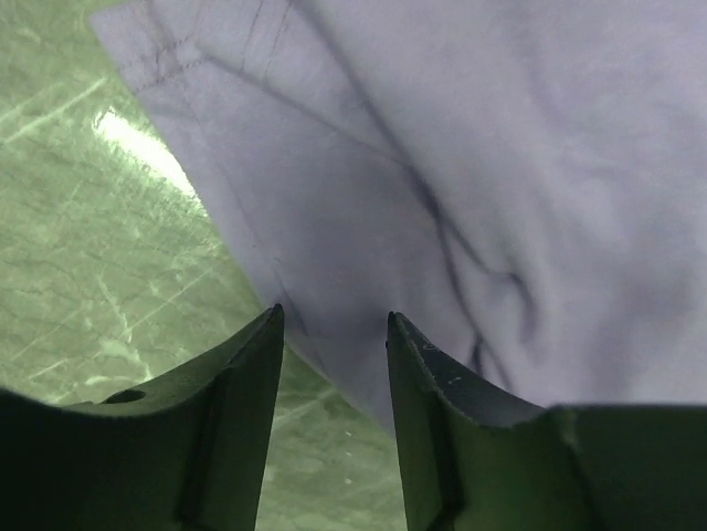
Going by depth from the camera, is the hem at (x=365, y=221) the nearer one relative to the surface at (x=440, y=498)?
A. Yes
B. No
B

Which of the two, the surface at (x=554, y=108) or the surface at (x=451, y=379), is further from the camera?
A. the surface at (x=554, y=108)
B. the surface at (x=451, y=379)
A

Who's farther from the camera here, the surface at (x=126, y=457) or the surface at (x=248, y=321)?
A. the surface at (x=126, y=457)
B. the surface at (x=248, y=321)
B

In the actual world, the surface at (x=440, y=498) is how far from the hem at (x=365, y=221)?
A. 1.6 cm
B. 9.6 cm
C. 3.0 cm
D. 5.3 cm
B

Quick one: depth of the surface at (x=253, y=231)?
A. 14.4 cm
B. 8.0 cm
A

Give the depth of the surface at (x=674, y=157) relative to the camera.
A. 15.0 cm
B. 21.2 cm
A

